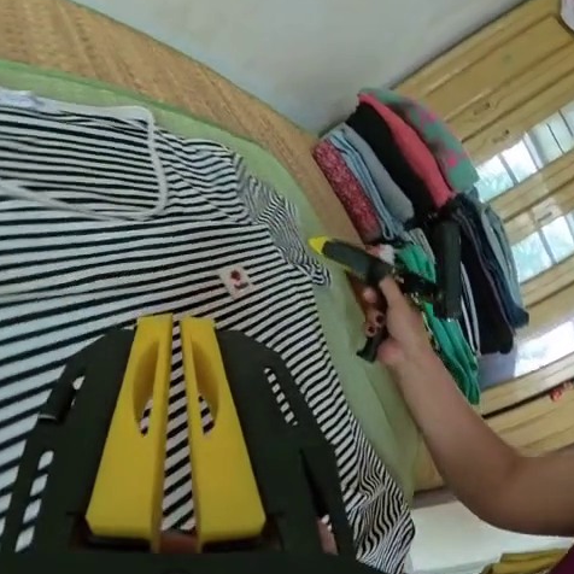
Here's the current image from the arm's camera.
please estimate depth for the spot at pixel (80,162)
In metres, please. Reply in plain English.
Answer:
From the lens, the spot at pixel (80,162) is about 0.280 metres away.
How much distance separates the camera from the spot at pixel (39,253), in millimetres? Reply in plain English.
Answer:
From the lens, the spot at pixel (39,253) is about 204 millimetres away.
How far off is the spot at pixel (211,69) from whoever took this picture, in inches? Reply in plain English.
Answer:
From the viewpoint of this photo, the spot at pixel (211,69) is 33.2 inches away.
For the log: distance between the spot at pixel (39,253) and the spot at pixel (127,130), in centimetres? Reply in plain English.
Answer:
Straight-line distance, the spot at pixel (39,253) to the spot at pixel (127,130): 23.5 centimetres.
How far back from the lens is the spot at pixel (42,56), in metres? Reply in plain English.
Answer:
Seen from the camera, the spot at pixel (42,56) lies at a depth of 0.303 metres.
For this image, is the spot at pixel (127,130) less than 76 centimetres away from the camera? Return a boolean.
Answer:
True
